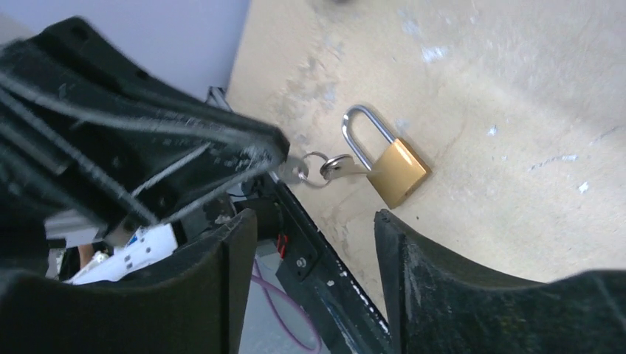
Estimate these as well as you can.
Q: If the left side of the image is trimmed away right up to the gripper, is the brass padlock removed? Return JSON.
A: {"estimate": "no"}
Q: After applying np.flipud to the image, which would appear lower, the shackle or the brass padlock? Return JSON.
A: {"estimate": "the shackle"}
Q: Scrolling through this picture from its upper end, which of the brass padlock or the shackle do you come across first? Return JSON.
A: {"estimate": "the shackle"}
